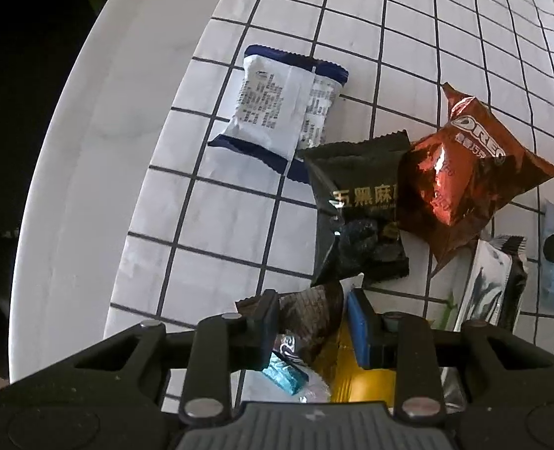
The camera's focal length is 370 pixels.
Q: The spot at [184, 183]: more than 100 mm from the lens or not?
A: Yep.
Q: Say the depth of the spot at [200, 100].
A: 206 mm.
Q: How far off is the spot at [347, 3] from whoever took this picture?
A: 242 mm.
Q: distance camera the spot at [482, 101]
A: 237 mm.
Q: Guess how far the spot at [98, 293] is from the lens.
A: 175 mm.
Q: What is the depth value of the spot at [176, 175]?
A: 194 mm.
Q: In this picture, how far from the camera is the spot at [486, 229]?
A: 211 mm.
